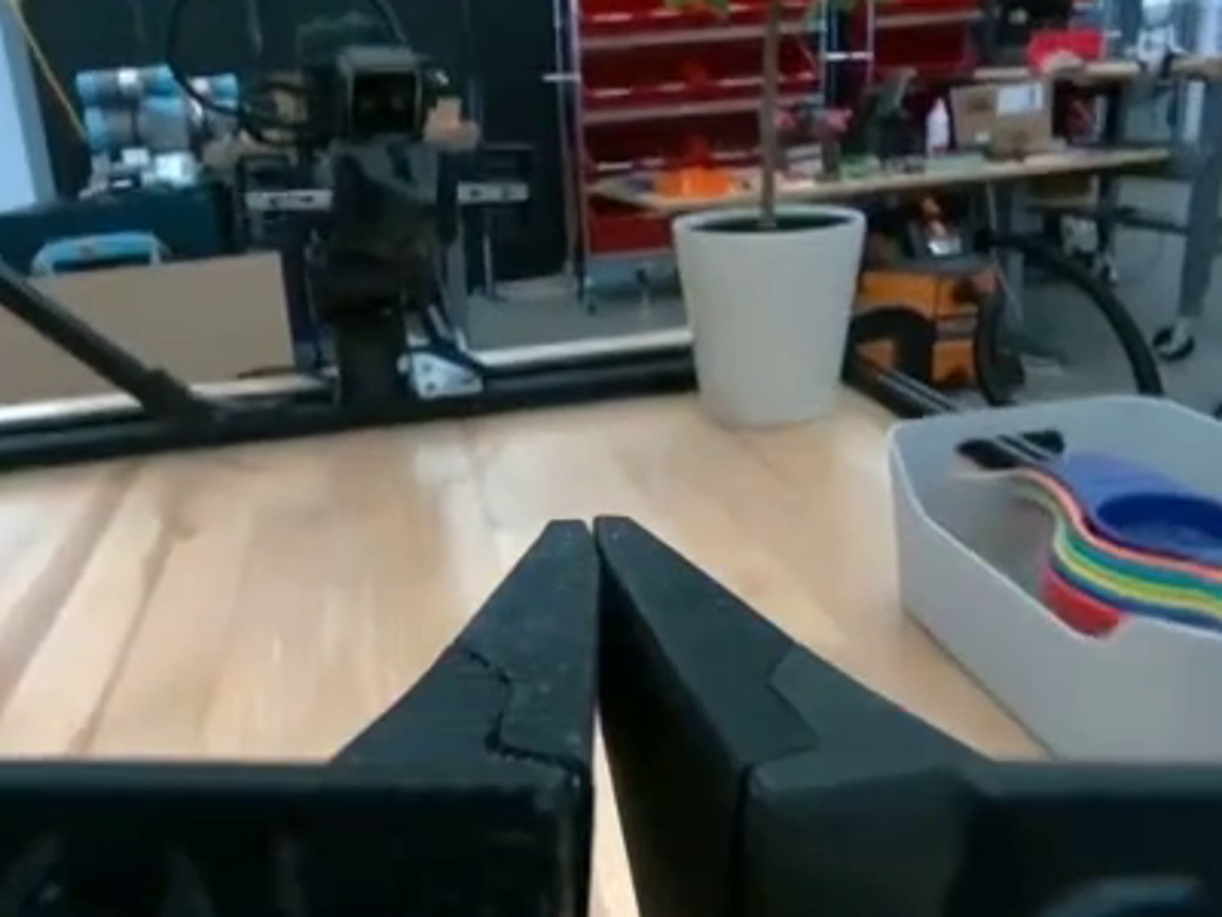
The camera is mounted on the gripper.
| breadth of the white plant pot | 11 cm |
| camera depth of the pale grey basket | 30 cm |
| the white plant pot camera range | 64 cm |
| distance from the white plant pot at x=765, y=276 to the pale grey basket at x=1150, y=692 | 38 cm |
